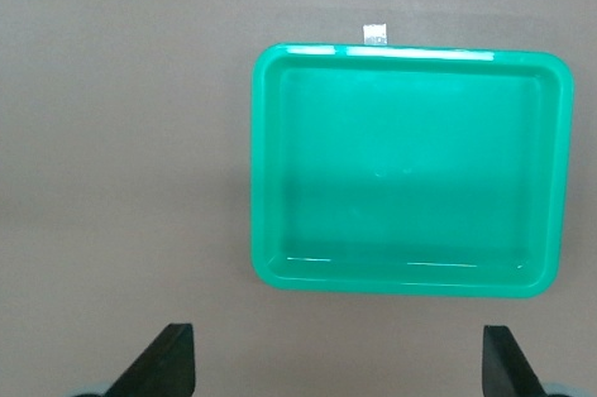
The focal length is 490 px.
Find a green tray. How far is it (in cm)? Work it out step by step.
Pixel: (411, 167)
Endpoints: (250, 162), (567, 176)
Size in the image = √((567 − 250)² + (176 − 162)²) = 317 px
True size ≈ 33.3 cm
Depth = focal length × true size ÷ size in the image = 490 × 33.3 ÷ 317 = 51.5 cm
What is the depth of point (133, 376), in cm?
11.8
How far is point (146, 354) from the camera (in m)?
0.128
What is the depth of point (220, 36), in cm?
52.7
